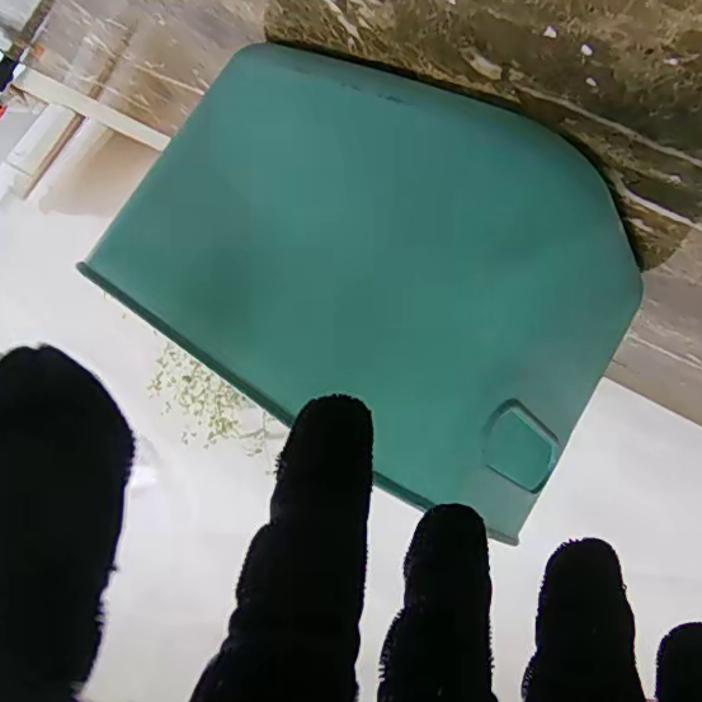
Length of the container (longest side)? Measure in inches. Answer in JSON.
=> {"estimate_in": 9.2}
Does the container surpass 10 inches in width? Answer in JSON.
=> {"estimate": false}
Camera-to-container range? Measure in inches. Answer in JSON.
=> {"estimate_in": 10.1}
